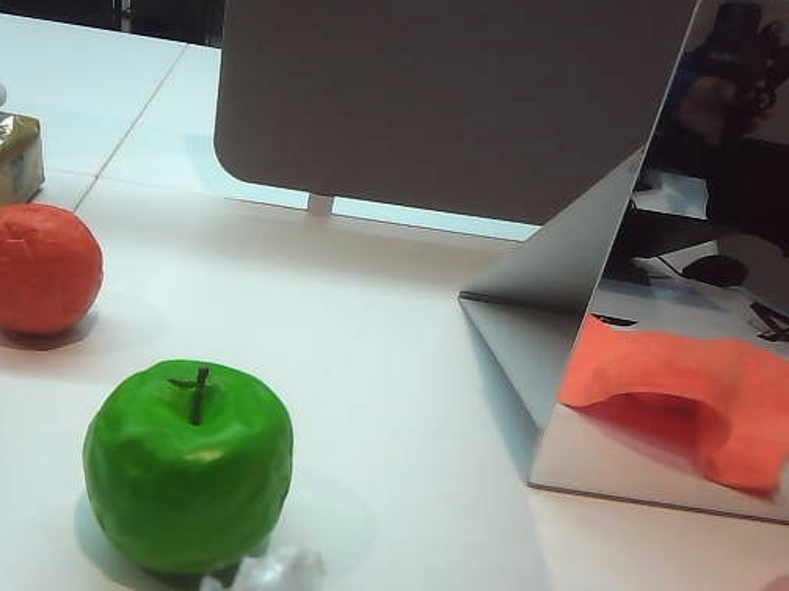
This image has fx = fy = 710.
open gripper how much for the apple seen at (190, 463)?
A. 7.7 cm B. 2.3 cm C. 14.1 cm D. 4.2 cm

A

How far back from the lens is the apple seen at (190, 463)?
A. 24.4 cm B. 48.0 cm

A

